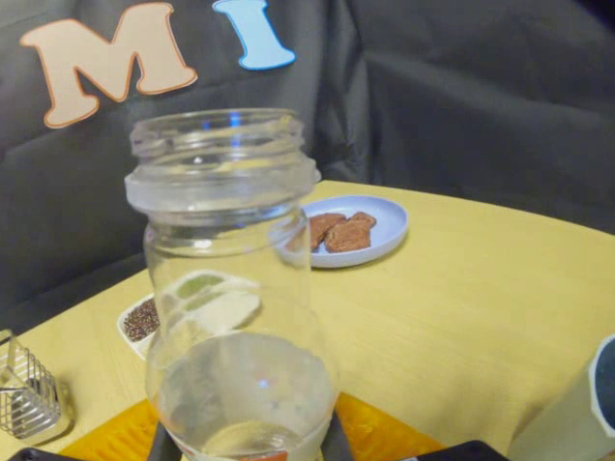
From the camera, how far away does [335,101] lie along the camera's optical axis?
0.856 meters

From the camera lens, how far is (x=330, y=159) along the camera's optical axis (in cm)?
86.1

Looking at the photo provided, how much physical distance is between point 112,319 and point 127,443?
300mm

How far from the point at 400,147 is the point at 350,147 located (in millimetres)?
186

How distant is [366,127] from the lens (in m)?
0.915

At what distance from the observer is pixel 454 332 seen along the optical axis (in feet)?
0.868

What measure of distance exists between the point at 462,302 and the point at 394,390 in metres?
0.149

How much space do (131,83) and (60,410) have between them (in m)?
0.612

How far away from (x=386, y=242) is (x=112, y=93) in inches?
21.83

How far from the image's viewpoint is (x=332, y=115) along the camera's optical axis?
0.846 meters

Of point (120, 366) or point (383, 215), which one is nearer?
point (120, 366)

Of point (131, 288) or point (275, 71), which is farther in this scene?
point (275, 71)

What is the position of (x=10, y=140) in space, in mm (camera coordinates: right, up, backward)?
(-496, 209, -346)

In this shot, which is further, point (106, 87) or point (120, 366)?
point (106, 87)

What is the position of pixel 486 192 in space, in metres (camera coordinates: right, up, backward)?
(0.523, 0.139, -0.812)

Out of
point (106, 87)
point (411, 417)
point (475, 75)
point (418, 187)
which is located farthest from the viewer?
point (418, 187)

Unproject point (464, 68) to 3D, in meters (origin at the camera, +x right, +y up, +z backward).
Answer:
(0.459, 0.531, -0.694)

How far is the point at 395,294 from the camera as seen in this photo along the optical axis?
1.086ft

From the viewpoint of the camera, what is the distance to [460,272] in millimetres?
361

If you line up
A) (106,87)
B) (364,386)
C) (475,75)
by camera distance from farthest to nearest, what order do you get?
(475,75) > (106,87) > (364,386)

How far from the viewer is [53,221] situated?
0.429m

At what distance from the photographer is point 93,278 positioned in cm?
49.1

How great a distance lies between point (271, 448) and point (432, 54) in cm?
102.9
